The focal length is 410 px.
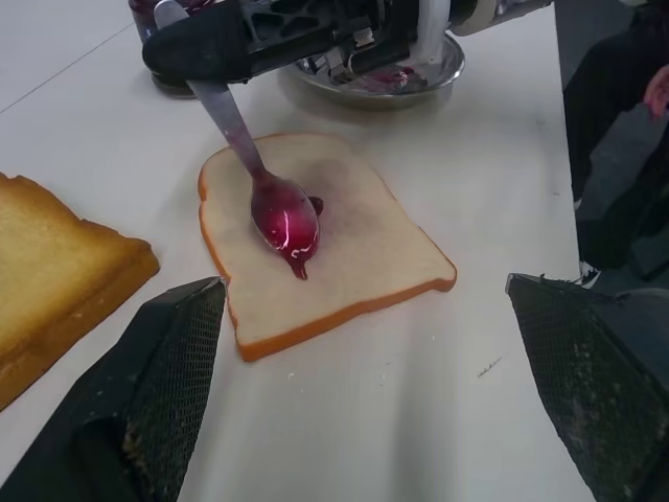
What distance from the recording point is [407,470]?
0.152m

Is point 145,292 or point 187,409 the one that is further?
point 145,292

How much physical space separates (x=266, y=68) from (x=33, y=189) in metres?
0.147

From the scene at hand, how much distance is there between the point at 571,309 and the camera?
76 millimetres

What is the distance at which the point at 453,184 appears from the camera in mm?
254

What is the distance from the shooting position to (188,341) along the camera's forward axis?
0.079 metres

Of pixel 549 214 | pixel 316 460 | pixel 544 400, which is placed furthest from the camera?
pixel 549 214

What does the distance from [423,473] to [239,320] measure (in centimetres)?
9.4

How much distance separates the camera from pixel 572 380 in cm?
7.5

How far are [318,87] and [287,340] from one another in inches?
7.77

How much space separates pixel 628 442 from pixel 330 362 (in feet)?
0.413

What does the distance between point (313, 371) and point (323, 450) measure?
0.104 feet

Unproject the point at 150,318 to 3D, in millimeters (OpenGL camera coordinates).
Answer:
(-32, -11, -73)

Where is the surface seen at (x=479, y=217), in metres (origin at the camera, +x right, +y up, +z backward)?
(0.084, 0.023, -0.237)

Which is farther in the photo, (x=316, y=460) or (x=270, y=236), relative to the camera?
(x=270, y=236)

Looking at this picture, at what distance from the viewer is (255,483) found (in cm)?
14.7

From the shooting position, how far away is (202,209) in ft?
0.729

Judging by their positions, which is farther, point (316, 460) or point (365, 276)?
point (365, 276)

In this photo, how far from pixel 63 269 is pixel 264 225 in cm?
9.1

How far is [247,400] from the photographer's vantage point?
16.6 cm

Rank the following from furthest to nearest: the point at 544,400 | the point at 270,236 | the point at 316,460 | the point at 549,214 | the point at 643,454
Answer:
the point at 549,214 > the point at 270,236 > the point at 316,460 > the point at 544,400 > the point at 643,454

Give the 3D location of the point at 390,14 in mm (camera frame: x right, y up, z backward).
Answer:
(23, 95, -160)

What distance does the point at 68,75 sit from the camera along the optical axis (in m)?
0.317
